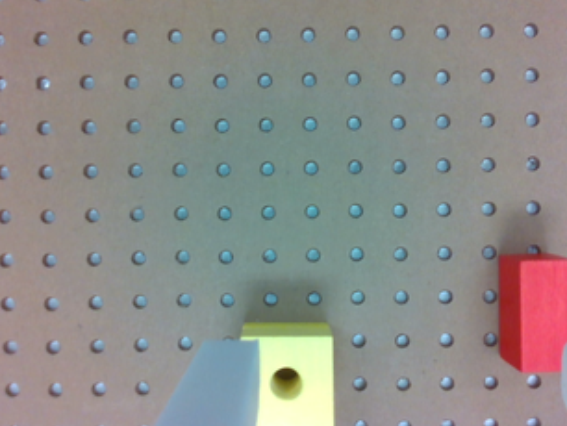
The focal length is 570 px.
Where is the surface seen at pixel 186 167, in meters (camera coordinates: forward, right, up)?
(0.328, -0.056, 0.026)

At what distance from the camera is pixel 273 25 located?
1.064ft

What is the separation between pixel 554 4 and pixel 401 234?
0.514 ft

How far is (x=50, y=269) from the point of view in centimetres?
33.0

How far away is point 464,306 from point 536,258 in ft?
0.159

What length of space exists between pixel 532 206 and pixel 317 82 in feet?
0.468

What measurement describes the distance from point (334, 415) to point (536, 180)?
0.179 metres

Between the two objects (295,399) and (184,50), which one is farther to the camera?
(184,50)

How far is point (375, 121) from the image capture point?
1.069ft

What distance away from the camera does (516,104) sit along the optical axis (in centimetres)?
32.6

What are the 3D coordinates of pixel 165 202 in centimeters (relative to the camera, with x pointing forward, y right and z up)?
(32.8, -6.8, 0.6)

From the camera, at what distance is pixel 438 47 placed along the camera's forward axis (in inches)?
12.78

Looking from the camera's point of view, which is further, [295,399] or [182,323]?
[182,323]

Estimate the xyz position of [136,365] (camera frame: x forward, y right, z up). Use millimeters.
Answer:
(332, -85, -88)

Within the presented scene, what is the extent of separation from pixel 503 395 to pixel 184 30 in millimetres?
279

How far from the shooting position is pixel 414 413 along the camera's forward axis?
333 mm

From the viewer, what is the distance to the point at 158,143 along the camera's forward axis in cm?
32.7

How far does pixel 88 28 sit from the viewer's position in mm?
325

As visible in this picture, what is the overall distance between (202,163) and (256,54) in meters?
0.070

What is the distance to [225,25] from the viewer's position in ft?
1.064
